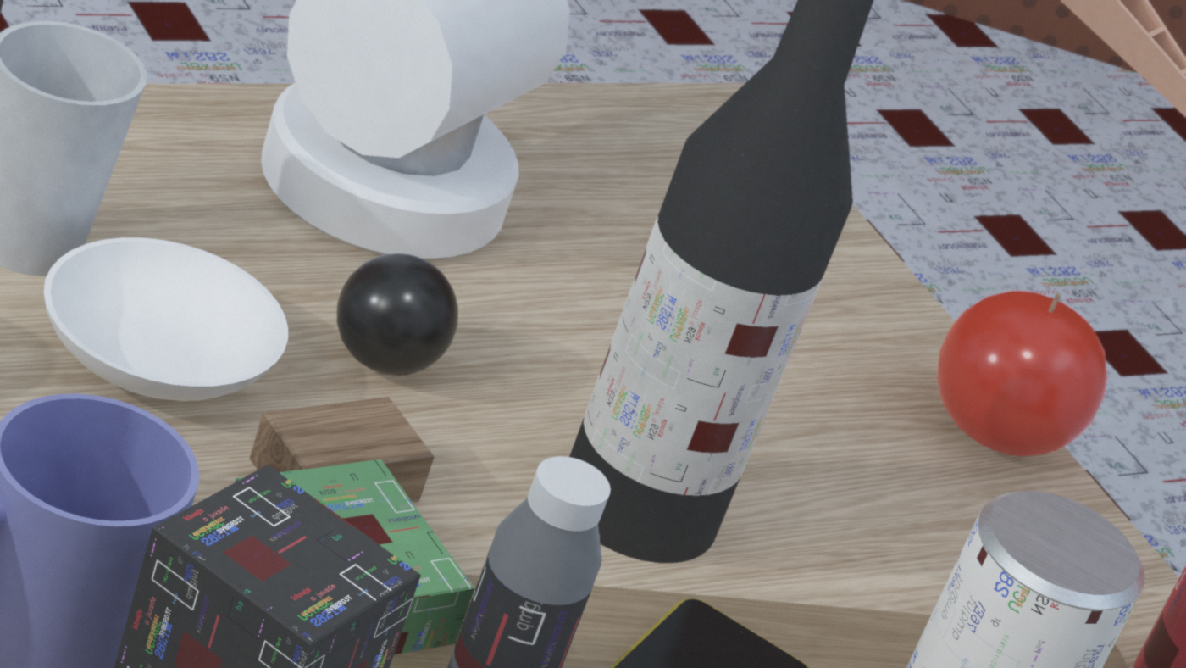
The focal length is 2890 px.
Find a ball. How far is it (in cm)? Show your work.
Position in the image: (397, 314)
Edges: (397, 253), (397, 375)
Size in pixels = 375 - 253 = 122 px
Actual size ≈ 5.6 cm
Distance from the camera = focal length * actual size / size in pixels = 2890 * 5.6 / 122 = 132.7 cm
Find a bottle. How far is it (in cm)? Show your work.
Position in the image: (537, 572)
Edges: (487, 554), (591, 591)
Size in pixels = sqrt((591 - 487)^2 + (591 - 554)^2) = 110 px
Actual size ≈ 4.4 cm
Distance from the camera = focal length * actual size / size in pixels = 2890 * 4.4 / 110 = 115.6 cm
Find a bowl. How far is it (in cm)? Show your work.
Position in the image: (164, 318)
Edges: (45, 284), (280, 355)
Size in pixels = sqrt((280 - 45)^2 + (355 - 284)^2) = 245 px
Actual size ≈ 10.9 cm
Distance from the camera = focal length * actual size / size in pixels = 2890 * 10.9 / 245 = 128.6 cm
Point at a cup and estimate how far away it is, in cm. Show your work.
Position in the image: (58, 136)
Edges: (73, 25), (73, 248)
Size in pixels = 248 - 25 = 223 px
Actual size ≈ 10.3 cm
Distance from the camera = focal length * actual size / size in pixels = 2890 * 10.3 / 223 = 133.5 cm
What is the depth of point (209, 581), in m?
1.003
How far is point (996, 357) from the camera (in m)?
1.413
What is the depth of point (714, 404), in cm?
124.9
